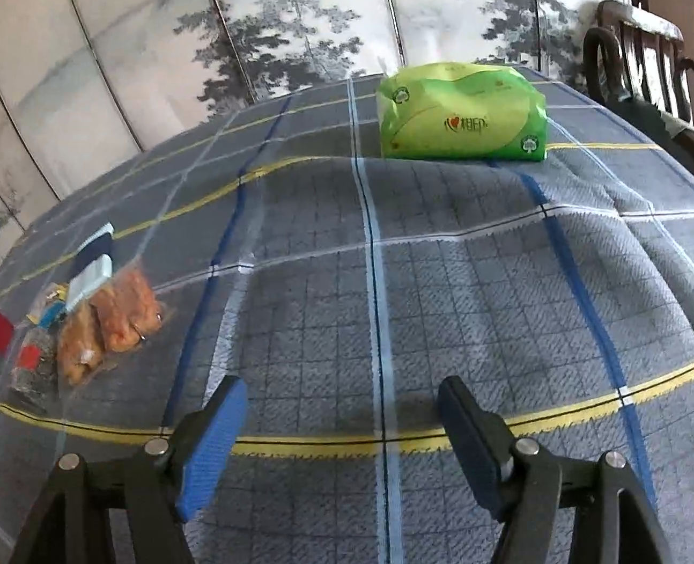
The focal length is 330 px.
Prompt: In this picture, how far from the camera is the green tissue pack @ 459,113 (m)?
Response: Around 0.206 m.

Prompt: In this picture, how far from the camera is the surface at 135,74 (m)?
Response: Around 0.773 m.

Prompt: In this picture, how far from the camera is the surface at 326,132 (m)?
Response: Around 0.330 m.

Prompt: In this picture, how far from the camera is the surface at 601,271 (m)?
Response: Around 0.133 m.

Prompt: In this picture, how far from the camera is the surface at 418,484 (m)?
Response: Around 0.100 m.

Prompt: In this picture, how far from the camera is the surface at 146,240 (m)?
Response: Around 0.269 m.

